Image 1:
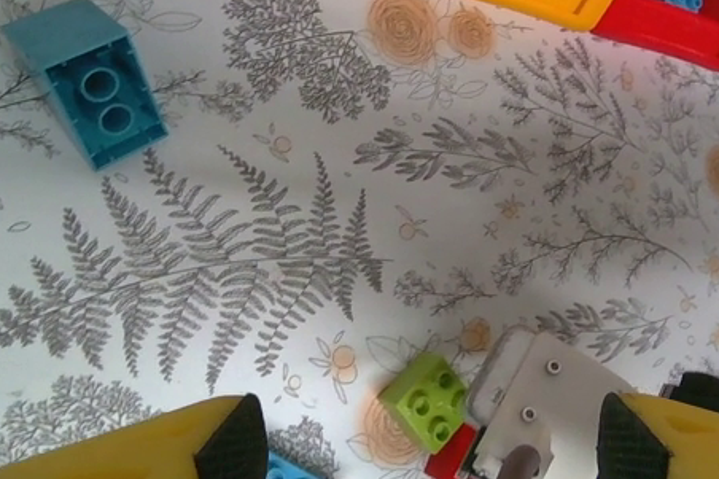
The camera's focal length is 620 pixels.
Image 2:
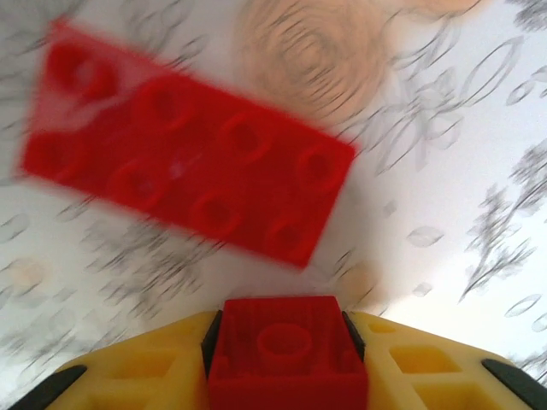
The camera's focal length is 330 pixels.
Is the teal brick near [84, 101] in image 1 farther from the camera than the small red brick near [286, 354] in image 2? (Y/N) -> Y
